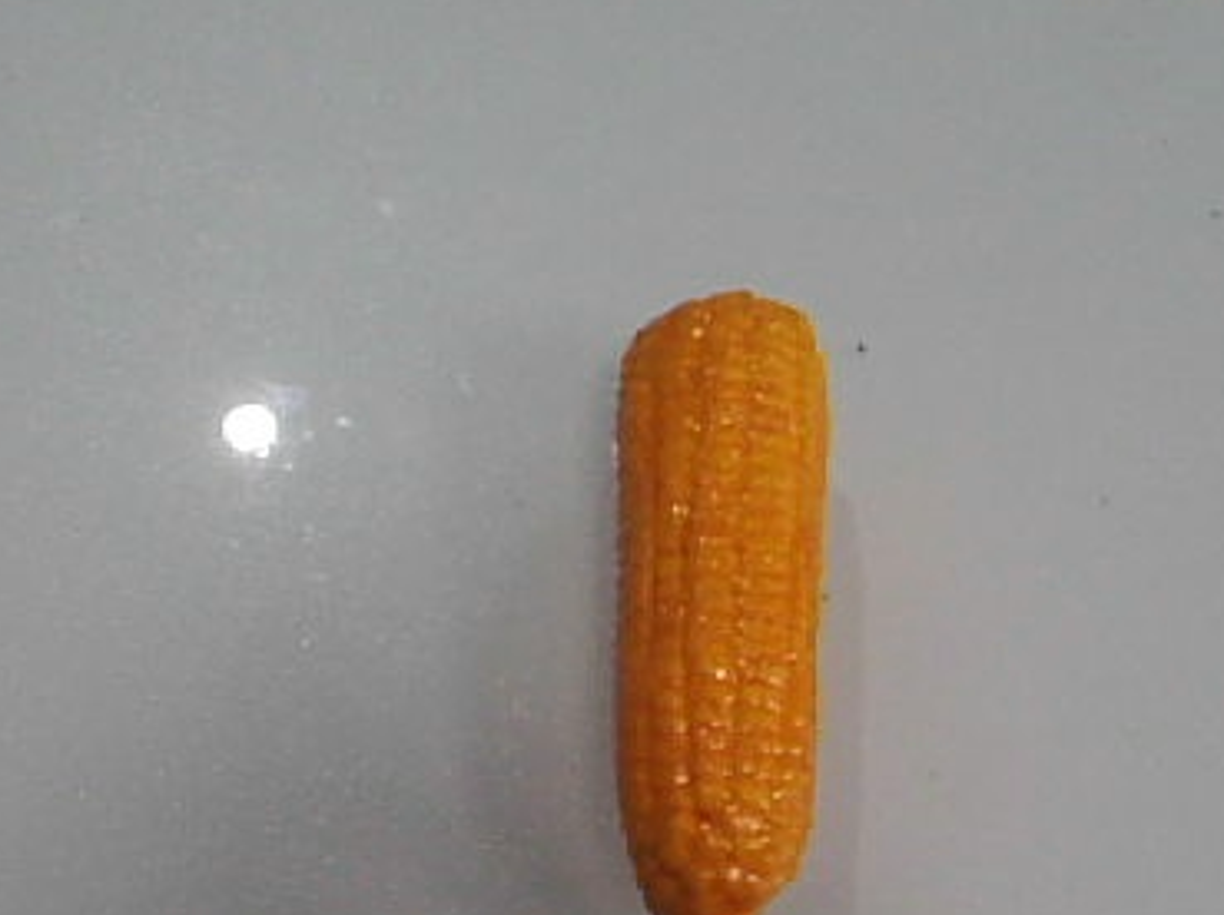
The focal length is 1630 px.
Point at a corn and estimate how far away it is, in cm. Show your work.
Location: (728, 372)
Endpoints: (621, 624), (817, 624)
Size in pixels = 817 - 621 = 196 px
Physical size ≈ 3.7 cm
Distance = focal length * physical size / size in pixels = 1630 * 3.7 / 196 = 30.8 cm
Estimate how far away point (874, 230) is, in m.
0.388
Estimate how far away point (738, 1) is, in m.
0.416
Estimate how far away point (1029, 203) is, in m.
0.391
